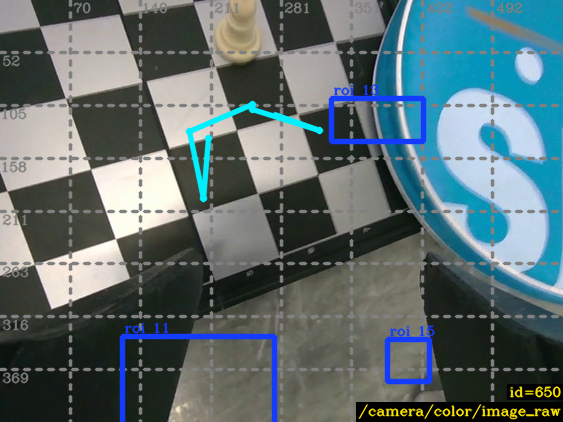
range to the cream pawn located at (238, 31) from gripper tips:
11.6cm
